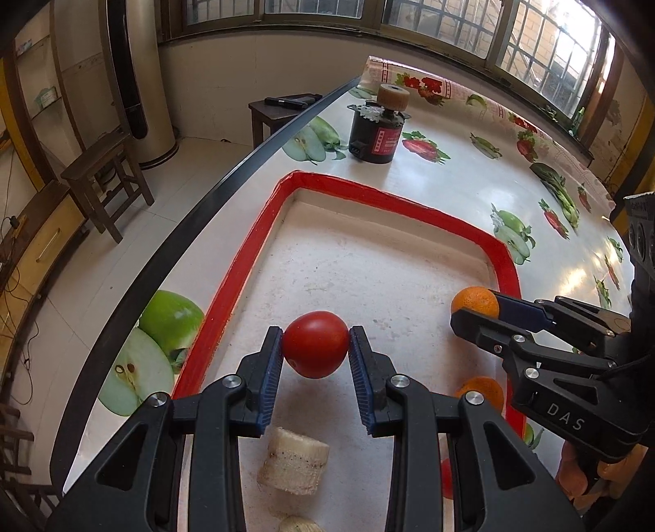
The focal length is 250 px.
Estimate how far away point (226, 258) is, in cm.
16.0
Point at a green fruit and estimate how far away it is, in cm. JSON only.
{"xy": [171, 318], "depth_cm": 13.3}
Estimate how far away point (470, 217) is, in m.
0.235
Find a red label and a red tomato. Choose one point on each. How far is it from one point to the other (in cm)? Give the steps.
Red label: pixel (385, 143), depth ≈ 24.4 cm
Red tomato: pixel (317, 339), depth ≈ 10.6 cm
Gap across the image ≈ 18.4 cm
Depth gap = 24.4 - 10.6 = 13.8 cm
Total distance = sqrt(gap across the image^2 + depth gap^2) = sqrt(18.4^2 + 13.8^2) = 23.0 cm
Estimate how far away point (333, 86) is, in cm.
108.1
